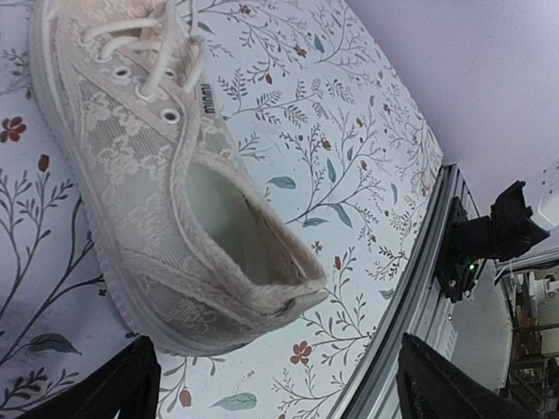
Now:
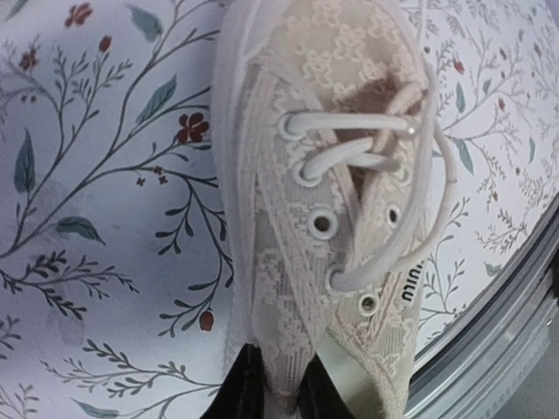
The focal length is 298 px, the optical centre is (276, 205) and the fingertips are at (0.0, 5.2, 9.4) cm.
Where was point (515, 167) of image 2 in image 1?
[384, 210]
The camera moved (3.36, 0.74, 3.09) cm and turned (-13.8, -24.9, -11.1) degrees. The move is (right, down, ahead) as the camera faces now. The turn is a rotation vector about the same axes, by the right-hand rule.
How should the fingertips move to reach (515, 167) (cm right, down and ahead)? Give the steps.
Same point in image 1: (384, 210)
Lens distortion: too large to triangulate
Depth by eye ≈ 19.1 cm
Right of the camera ≈ 19.8 cm
Down from the camera ≈ -3.2 cm
From the fingertips = (right, down, depth) - fingertips = (19.8, -3.2, 19.1) - (0.0, 5.2, 9.4) = (19.8, -8.4, 9.7) cm
If I closed now, would that point be between the fingertips? no
